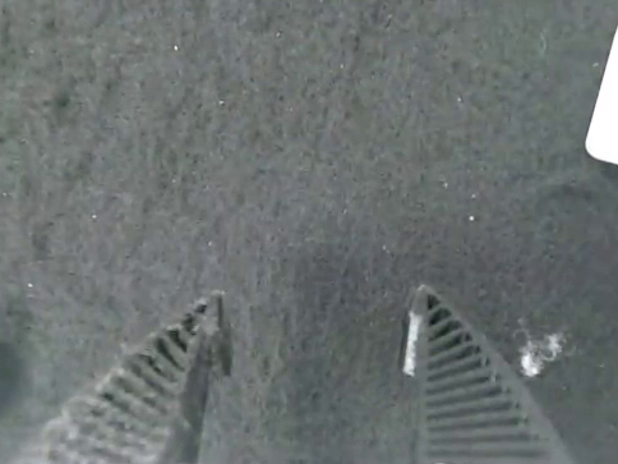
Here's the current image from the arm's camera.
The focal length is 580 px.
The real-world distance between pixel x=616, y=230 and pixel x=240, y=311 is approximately 94 mm.
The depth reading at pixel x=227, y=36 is 149 mm.
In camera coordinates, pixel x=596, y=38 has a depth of 147 mm.
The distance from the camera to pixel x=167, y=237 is 148 mm.
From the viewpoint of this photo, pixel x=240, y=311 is 147 mm away.
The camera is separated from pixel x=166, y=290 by 147 mm.
